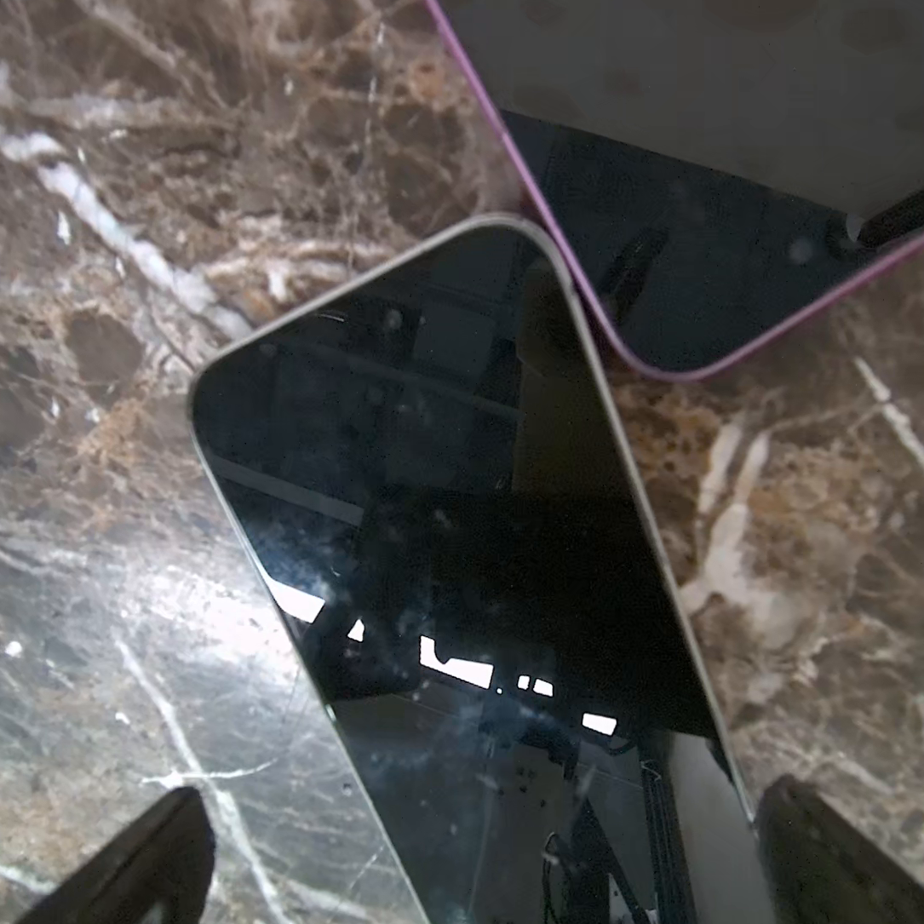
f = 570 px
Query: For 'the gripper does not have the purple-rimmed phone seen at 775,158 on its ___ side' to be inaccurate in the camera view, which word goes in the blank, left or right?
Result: right
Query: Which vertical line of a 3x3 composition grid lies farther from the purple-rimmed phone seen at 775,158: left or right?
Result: left
